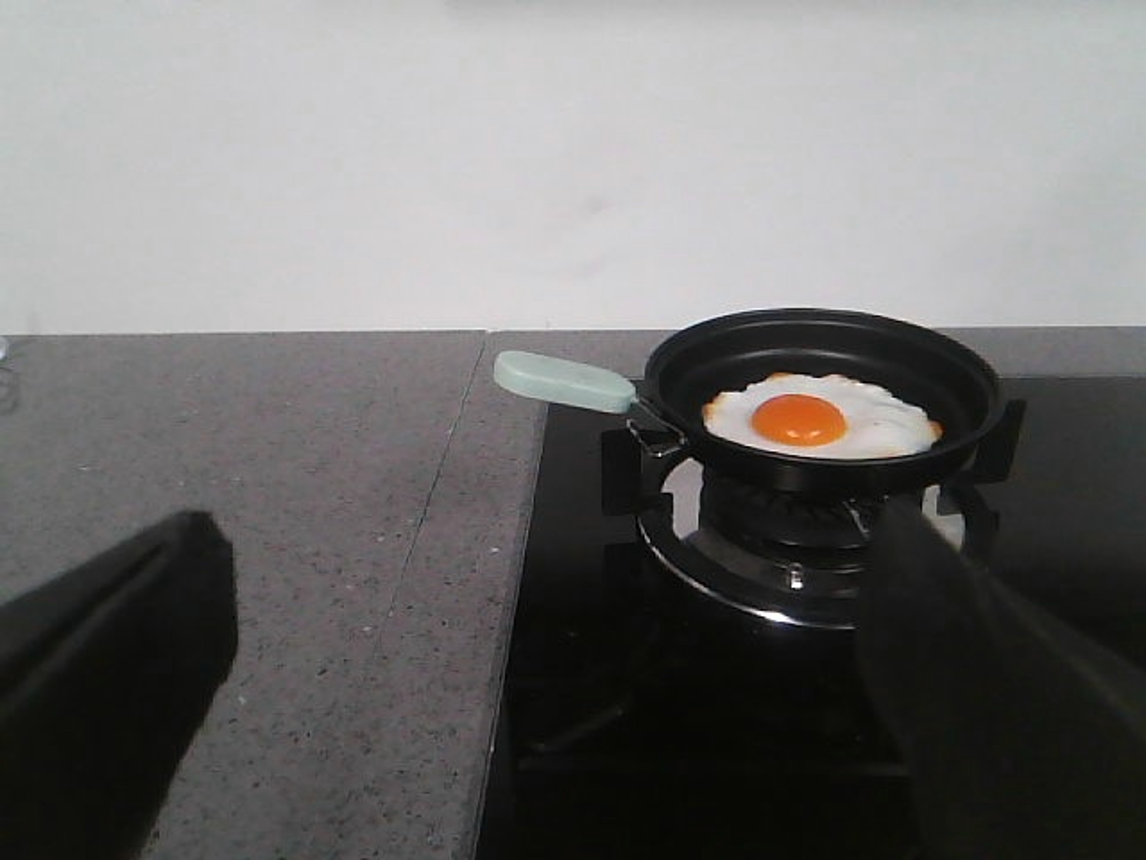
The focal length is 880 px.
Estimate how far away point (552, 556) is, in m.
0.450
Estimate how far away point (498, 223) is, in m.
0.686
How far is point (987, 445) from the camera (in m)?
0.468
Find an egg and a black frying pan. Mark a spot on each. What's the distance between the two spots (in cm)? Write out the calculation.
Egg: pixel (833, 416), depth ~ 41.5 cm
Black frying pan: pixel (722, 353), depth ~ 49.3 cm
Gap across the image ~ 5.1 cm
Depth gap = 49.3 - 41.5 = 7.8 cm
Straight-line distance = sqrt(gap across the image**2 + depth gap**2) = sqrt(5.1**2 + 7.8**2) = 9.3 cm
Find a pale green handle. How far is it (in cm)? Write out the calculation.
Location: (530, 375)
Opposite edges: (495, 368), (635, 396)
Size in pixels = sqrt((635 - 495)**2 + (396 - 368)**2) = 143 px
Real size ~ 6.4 cm
Distance from the camera = focal length * real size / size in pixels = 880 * 6.4 / 143 = 39.4 cm
